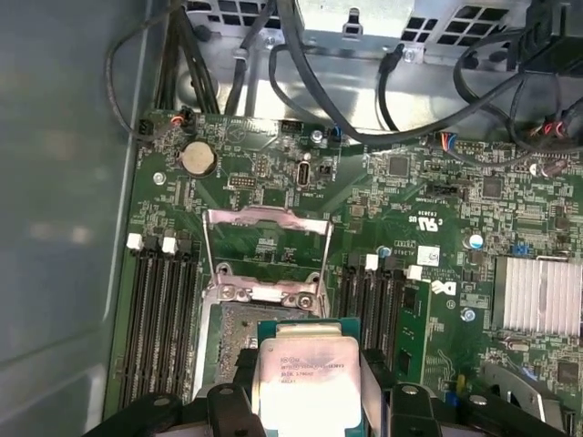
Operator: Looking at this photo, what's the depth of the cover @ (266, 218)? Reply in plain English.
Robot: About 220 mm.
Operator: For this image, determine the depth of the spot at pixel (358, 333). Reply in plain English.
Robot: Depth: 159 mm.
Operator: Is the spot at pixel (508, 201) in excess of 100 mm from the lens? (yes/no)
Robot: Yes.
Operator: Guess how far the spot at pixel (500, 363) is from the lens. Reply in plain English.
Robot: The spot at pixel (500, 363) sits about 212 mm away.
